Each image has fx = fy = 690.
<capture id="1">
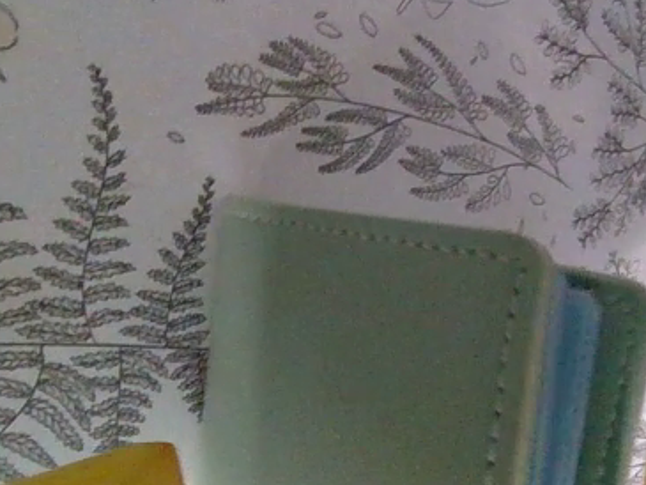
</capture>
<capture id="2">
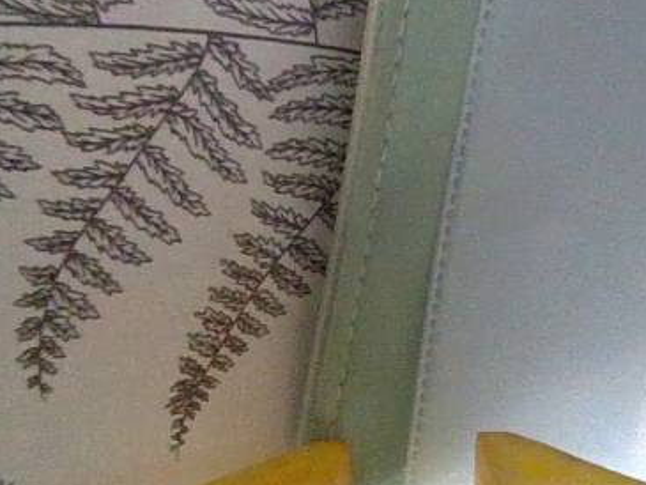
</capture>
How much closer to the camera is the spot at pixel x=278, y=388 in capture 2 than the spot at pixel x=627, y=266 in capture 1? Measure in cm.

11.7cm.

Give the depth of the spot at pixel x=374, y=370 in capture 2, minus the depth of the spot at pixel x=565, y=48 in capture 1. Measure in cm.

-8.7cm.

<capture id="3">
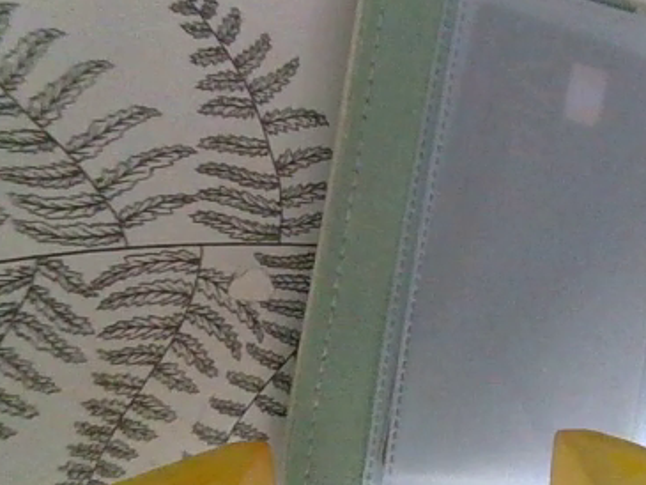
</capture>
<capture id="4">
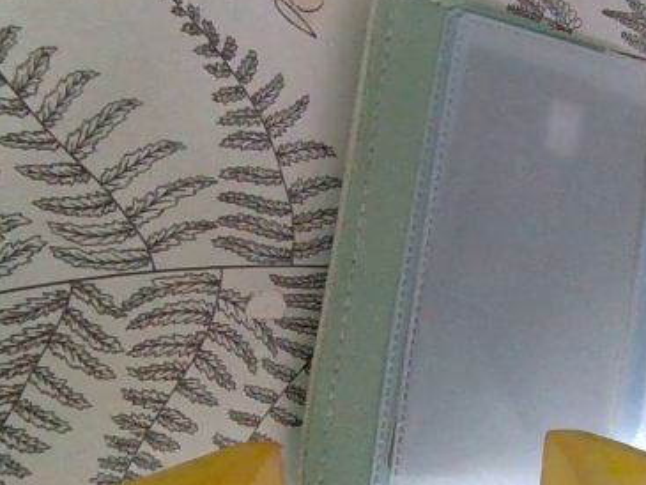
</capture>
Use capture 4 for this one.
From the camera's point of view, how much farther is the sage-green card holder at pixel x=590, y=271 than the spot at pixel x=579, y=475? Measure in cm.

6.9cm.

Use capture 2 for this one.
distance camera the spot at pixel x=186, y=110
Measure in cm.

8.2cm.

